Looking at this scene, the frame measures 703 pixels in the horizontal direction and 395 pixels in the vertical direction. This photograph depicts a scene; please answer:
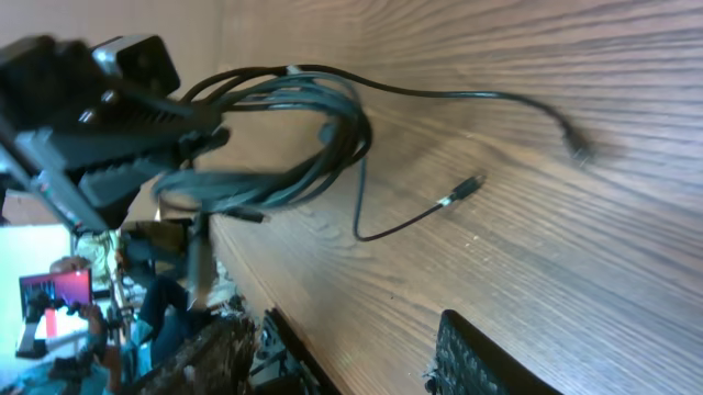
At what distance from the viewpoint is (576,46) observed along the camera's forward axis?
0.793ft

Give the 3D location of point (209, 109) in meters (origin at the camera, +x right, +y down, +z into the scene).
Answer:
(-0.076, -0.048, 0.195)

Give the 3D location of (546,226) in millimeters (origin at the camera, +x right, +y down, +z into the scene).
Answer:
(146, 23, 261)

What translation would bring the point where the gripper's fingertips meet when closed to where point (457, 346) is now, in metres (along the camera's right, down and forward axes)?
(0.024, -0.002, -0.017)

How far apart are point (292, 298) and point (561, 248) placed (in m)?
0.411

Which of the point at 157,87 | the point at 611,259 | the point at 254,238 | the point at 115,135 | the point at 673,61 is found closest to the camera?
the point at 115,135

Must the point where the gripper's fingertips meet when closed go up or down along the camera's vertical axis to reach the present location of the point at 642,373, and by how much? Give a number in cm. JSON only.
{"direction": "down", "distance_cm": 7.6}

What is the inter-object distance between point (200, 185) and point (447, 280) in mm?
250

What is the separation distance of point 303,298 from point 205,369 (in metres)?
0.489

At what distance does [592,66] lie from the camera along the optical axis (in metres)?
0.235

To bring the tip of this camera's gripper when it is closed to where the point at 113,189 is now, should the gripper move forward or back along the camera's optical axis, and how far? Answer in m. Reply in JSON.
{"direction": "forward", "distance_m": 0.093}

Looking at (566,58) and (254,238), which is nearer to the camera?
(566,58)

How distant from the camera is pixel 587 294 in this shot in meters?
0.241

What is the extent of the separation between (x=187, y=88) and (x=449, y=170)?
674mm

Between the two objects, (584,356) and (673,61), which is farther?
(584,356)

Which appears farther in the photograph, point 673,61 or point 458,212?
point 458,212

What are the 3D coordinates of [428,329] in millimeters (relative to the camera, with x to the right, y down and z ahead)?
(79, 132, 350)

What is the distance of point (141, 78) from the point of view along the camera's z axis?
244mm

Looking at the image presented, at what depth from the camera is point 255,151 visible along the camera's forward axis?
2.147ft

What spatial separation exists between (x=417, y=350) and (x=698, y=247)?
0.799 feet

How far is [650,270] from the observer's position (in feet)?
0.705

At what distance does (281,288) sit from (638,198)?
1.628 ft

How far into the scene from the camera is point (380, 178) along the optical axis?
0.397 m

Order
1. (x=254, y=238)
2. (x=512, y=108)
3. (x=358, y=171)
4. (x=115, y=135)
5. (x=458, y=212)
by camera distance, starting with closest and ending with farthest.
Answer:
1. (x=115, y=135)
2. (x=512, y=108)
3. (x=458, y=212)
4. (x=358, y=171)
5. (x=254, y=238)

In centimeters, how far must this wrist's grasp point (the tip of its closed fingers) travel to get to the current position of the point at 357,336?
37.0

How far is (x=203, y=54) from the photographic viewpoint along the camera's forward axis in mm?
776

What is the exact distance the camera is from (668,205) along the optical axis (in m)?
0.207
